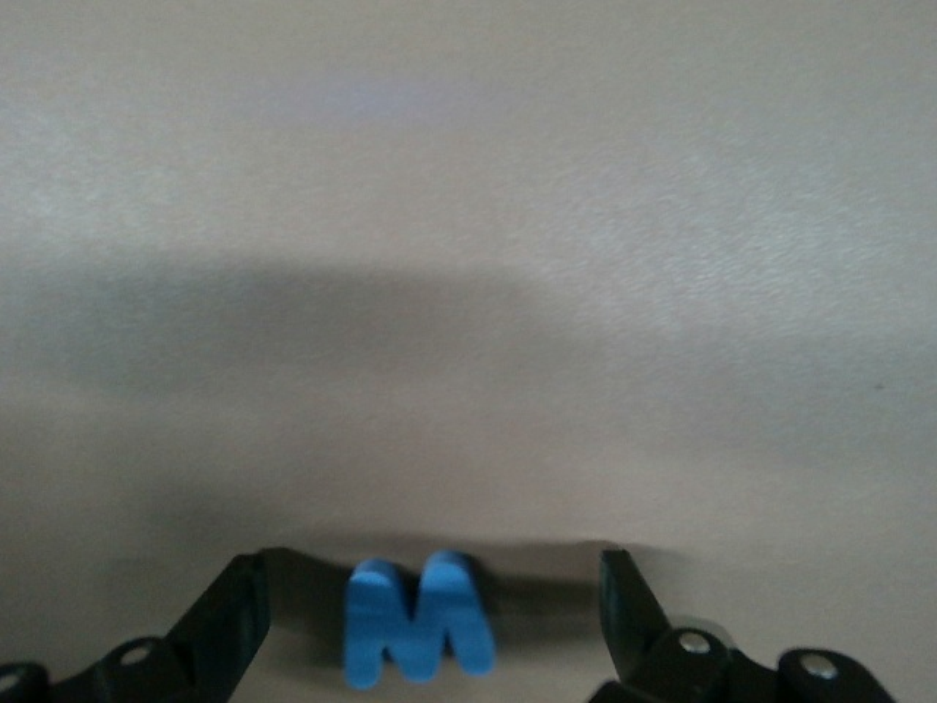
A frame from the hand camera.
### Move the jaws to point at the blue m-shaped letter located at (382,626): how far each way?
left by 0.01 m; down by 0.01 m

